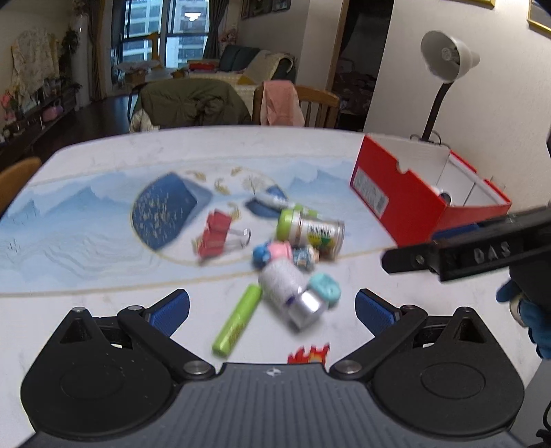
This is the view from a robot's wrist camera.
What depth would a depth sensor at the camera report for the surface at [371, 126]?
123.1 centimeters

Say the depth of the flame sticker at pixel [308, 355].
21.5 centimeters

What's the range from the camera to the green tube at pixel [238, 321]?
22.8 centimeters

distance camera the surface at [235, 44]
334.9 centimeters

So how far is the green tube at pixel [238, 321] from the desk lamp at pixel [444, 69]?
71.9 centimeters

